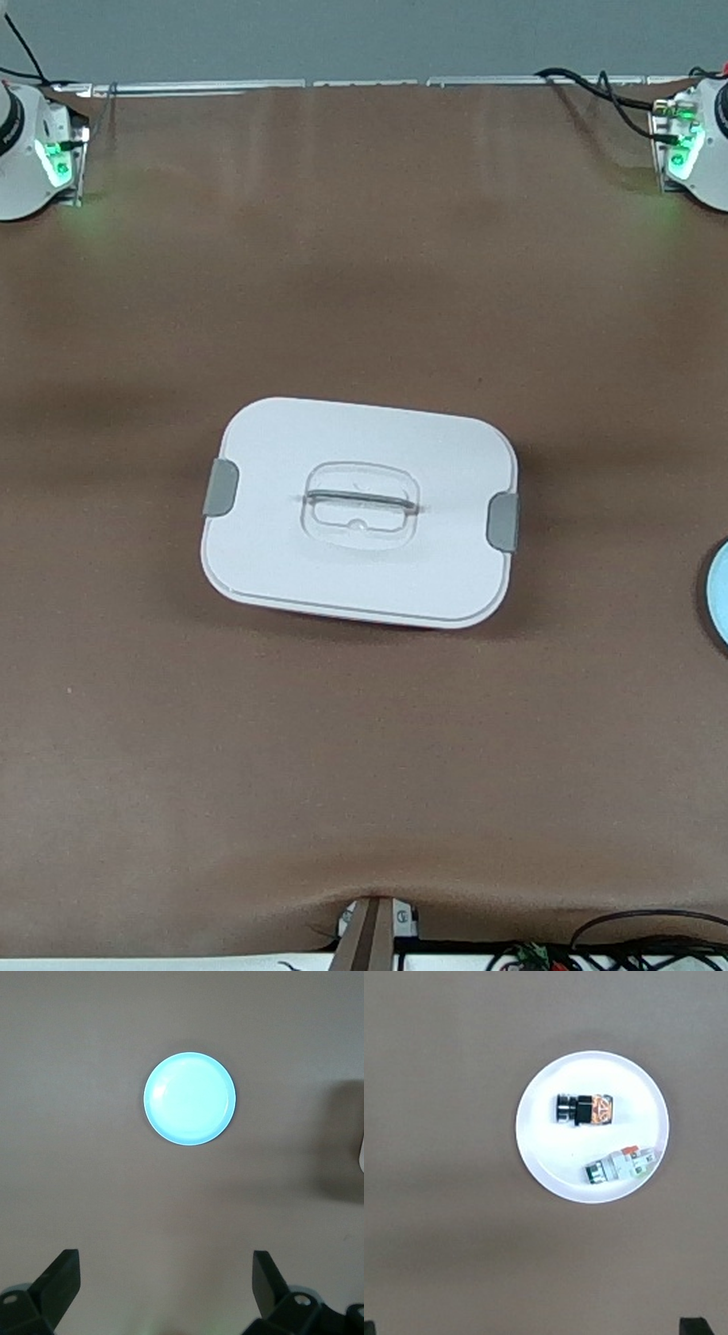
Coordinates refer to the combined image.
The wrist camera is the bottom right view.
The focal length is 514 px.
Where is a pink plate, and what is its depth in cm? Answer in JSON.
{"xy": [546, 1154], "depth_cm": 63.9}
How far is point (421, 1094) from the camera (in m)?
0.641
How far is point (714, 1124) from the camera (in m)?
0.632
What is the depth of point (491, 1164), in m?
0.648
